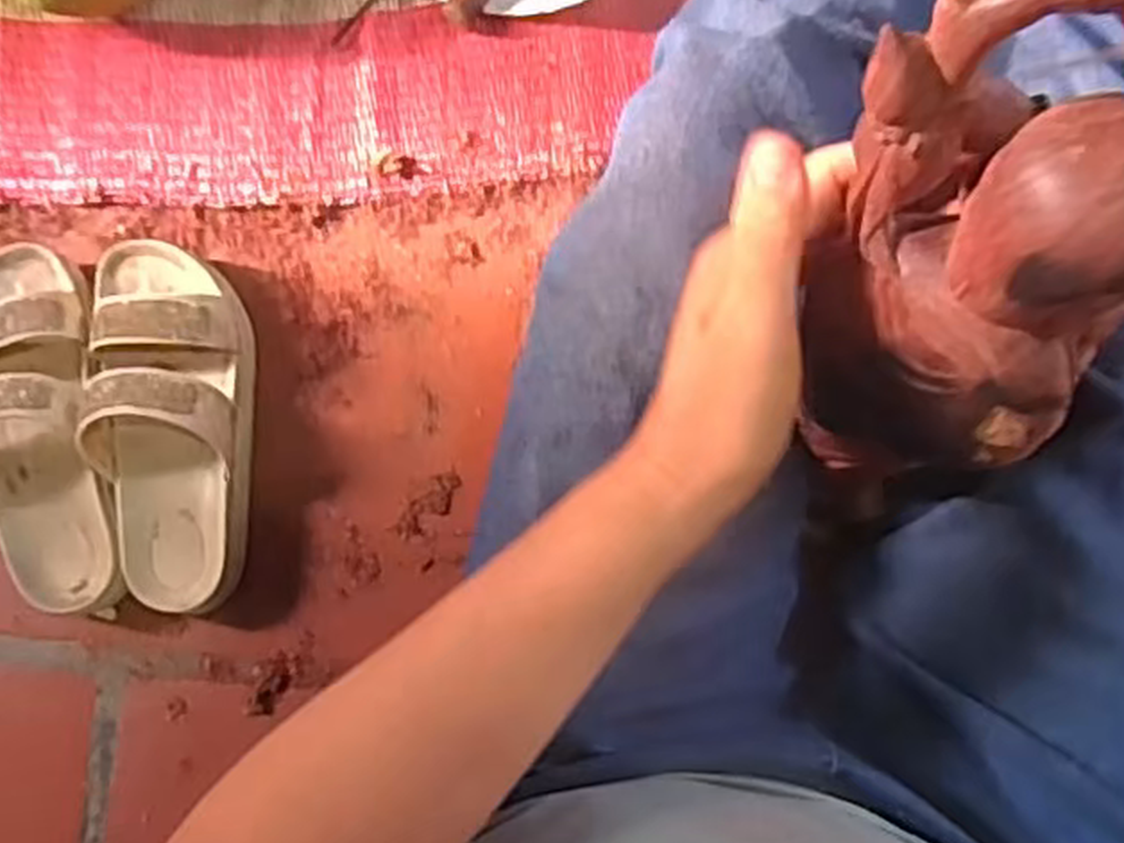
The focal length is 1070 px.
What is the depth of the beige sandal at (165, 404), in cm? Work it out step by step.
Endpoints: (177, 246), (154, 613)
Real size ≈ 22.3 cm
Apparent size = √((177 − 154)² + (613 − 246)²) = 368 px
Distance = focal length × real size / apparent size = 1070 × 22.3 / 368 = 64.8 cm
